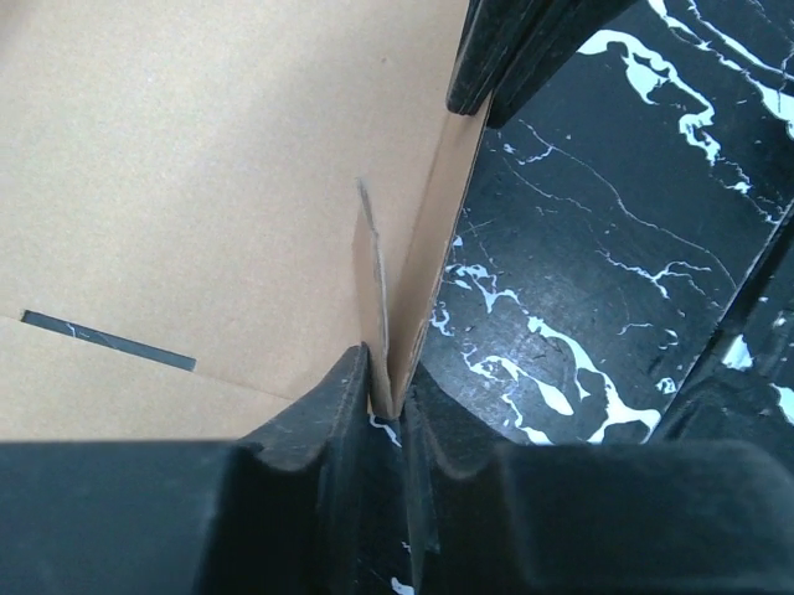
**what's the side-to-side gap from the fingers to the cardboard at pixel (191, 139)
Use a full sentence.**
With respect to the gripper tips, the lateral displacement of the cardboard at pixel (191, 139) is 7.1 cm left.

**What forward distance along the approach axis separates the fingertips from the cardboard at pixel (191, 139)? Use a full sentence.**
For the fingertips to be even with the cardboard at pixel (191, 139), the arm must advance 7.7 cm.

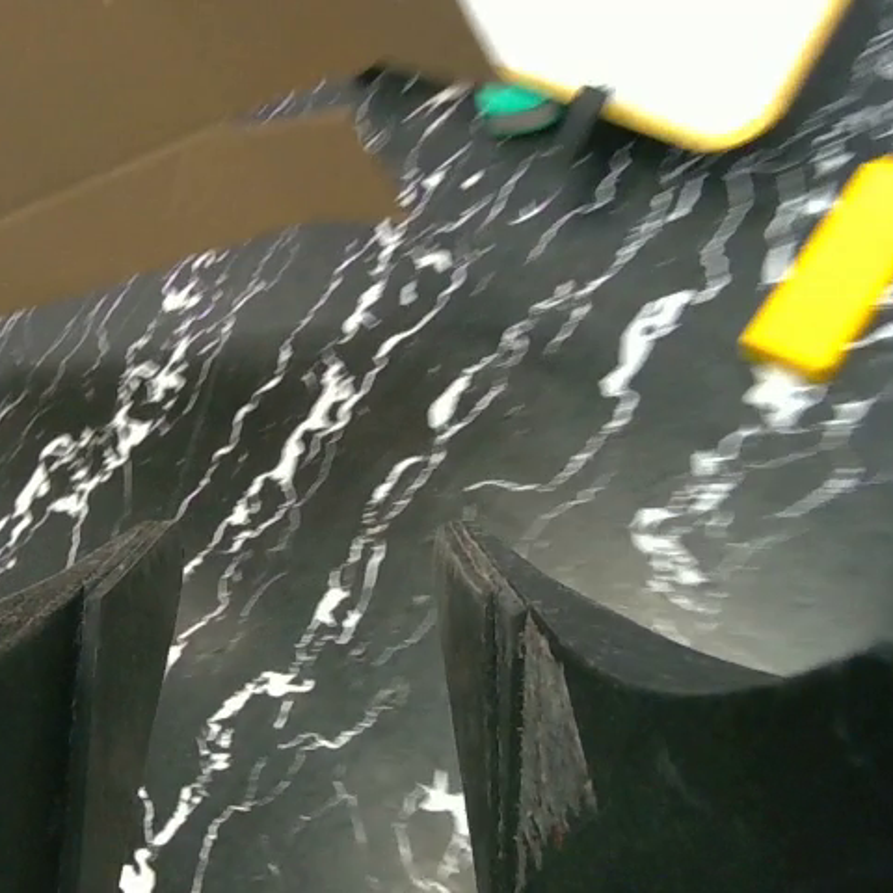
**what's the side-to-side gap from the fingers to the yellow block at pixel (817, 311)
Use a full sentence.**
With respect to the gripper tips, the lateral displacement of the yellow block at pixel (817, 311) is 18.0 cm right.

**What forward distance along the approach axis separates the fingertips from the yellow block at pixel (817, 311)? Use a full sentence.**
For the fingertips to be even with the yellow block at pixel (817, 311), the arm must advance 11.9 cm.

